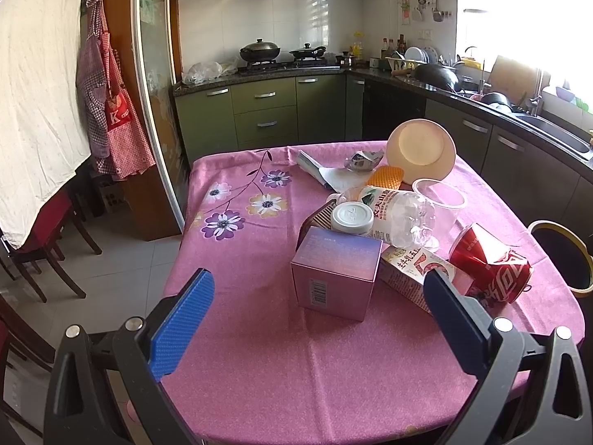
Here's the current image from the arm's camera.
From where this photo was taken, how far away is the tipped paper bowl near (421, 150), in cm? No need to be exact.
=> 46cm or so.
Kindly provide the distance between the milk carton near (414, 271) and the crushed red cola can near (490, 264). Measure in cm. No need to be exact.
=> They're about 9cm apart.
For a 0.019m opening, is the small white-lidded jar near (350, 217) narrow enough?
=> No
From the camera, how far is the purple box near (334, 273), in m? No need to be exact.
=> 0.21m.
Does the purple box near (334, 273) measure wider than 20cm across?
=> No
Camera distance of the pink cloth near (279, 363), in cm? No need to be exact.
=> Depth: 21cm.
